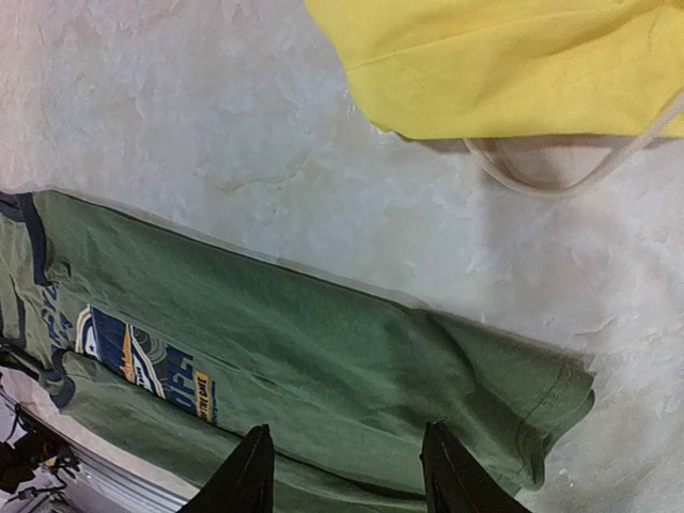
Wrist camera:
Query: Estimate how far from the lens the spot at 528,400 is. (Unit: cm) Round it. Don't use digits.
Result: eighteen centimetres
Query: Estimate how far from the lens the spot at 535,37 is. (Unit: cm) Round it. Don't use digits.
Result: nine centimetres
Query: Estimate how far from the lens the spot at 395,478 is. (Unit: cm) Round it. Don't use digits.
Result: twenty-three centimetres
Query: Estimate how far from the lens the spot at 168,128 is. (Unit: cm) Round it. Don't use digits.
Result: twenty-one centimetres
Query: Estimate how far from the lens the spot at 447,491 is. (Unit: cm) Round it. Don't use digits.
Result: seven centimetres
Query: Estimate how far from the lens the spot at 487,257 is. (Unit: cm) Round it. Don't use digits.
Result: eighteen centimetres
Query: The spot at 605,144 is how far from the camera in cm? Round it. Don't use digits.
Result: fourteen centimetres
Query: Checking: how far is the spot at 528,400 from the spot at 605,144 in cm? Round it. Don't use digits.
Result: fifteen centimetres
